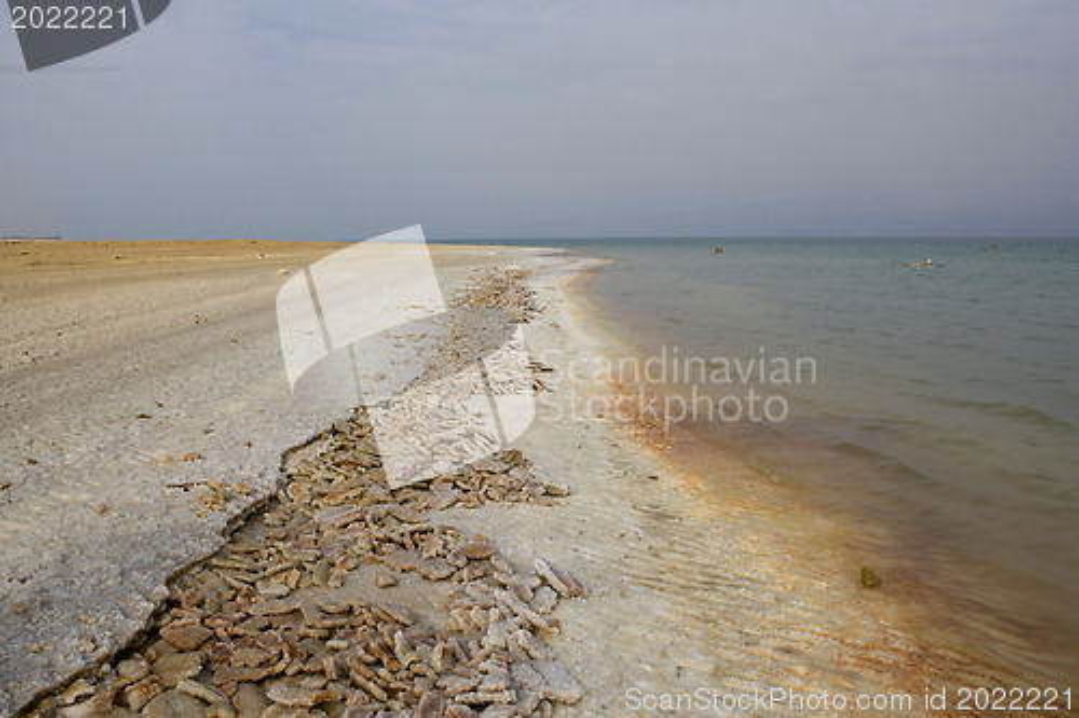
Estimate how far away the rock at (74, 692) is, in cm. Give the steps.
Edges: (57, 701), (95, 683)
True size ≈ 22.5 cm
Apparent size = sqrt((95 - 57)^2 + (701 - 683)^2) = 42 px
Focal length ≈ 580 px
Depth = focal length * true size / apparent size = 580 * 22.5 / 42 = 310.7 cm
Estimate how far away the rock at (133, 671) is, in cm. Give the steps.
Edges: (118, 678), (148, 663)
True size ≈ 18.8 cm
Apparent size = sqrt((148 - 118)^2 + (678 - 663)^2) = 34 px
Depth = focal length * true size / apparent size = 580 * 18.8 / 34 = 320.7 cm
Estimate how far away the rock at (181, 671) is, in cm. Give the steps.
Edges: (156, 677), (203, 654)
True size ≈ 30.3 cm
Apparent size = sqrt((203 - 156)^2 + (677 - 654)^2) = 52 px
Depth = focal length * true size / apparent size = 580 * 30.3 / 52 = 338.0 cm
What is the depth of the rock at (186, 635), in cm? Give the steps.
Edges: (161, 638), (213, 633)
True size ≈ 32.1 cm
Apparent size = sqrt((213 - 161)^2 + (638 - 633)^2) = 52 px
Depth = focal length * true size / apparent size = 580 * 32.1 / 52 = 358.0 cm
